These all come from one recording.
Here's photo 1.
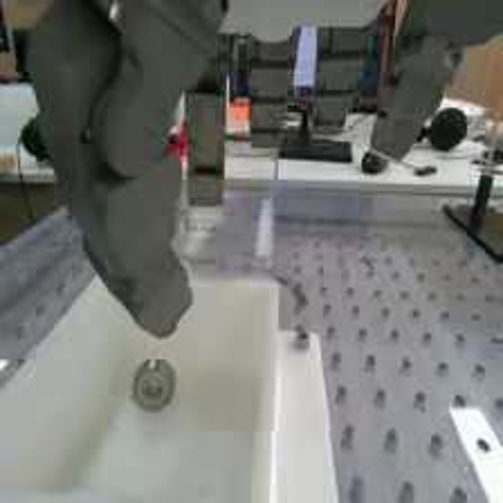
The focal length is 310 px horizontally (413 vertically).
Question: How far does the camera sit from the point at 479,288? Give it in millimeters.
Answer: ~286 millimetres.

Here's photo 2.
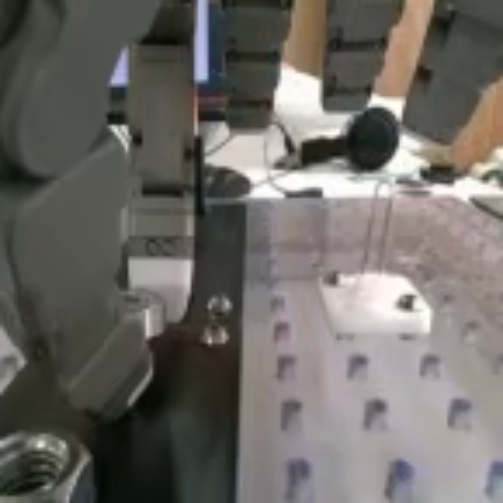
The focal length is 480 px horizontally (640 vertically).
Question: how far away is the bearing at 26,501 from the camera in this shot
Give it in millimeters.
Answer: ~68 millimetres.

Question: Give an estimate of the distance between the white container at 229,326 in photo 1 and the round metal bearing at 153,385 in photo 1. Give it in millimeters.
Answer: ~55 millimetres.

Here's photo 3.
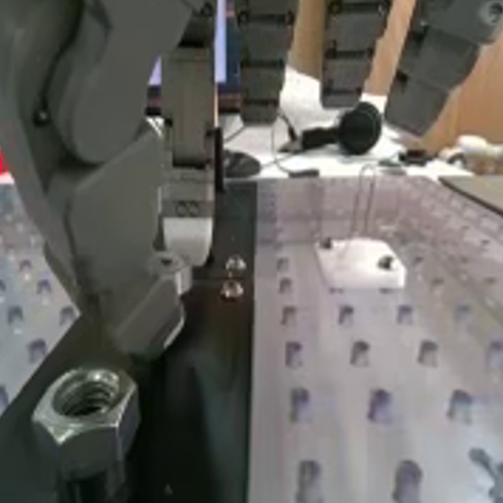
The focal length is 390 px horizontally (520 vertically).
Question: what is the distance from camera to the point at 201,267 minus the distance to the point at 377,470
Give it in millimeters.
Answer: ~87 millimetres.

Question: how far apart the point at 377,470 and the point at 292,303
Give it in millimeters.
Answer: ~80 millimetres.

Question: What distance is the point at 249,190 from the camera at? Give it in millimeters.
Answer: ~328 millimetres.

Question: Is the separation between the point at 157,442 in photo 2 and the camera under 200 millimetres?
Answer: Yes.

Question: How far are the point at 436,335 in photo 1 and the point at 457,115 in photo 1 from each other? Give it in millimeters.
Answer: ~953 millimetres.

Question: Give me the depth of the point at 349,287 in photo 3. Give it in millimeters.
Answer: ~185 millimetres.

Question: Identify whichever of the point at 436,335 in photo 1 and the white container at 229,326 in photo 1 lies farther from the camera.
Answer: The point at 436,335 in photo 1.

